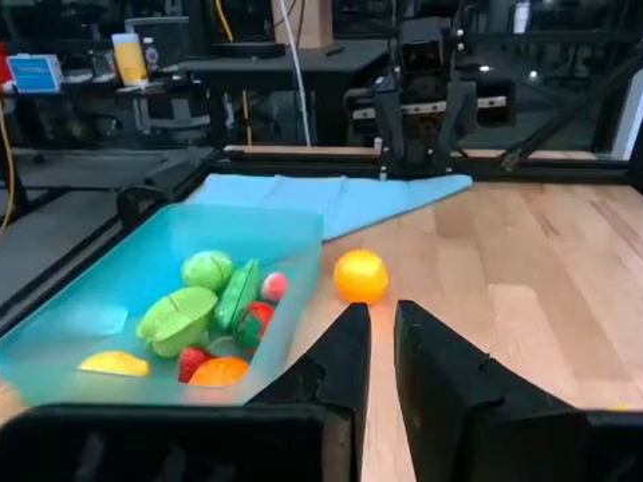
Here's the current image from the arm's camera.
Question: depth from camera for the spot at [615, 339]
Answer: 379 mm.

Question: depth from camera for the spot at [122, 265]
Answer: 437 mm.

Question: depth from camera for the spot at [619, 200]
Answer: 640 mm.

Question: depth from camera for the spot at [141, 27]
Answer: 2256 mm.

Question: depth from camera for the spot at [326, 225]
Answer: 591 mm.

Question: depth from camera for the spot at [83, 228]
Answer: 2511 mm.

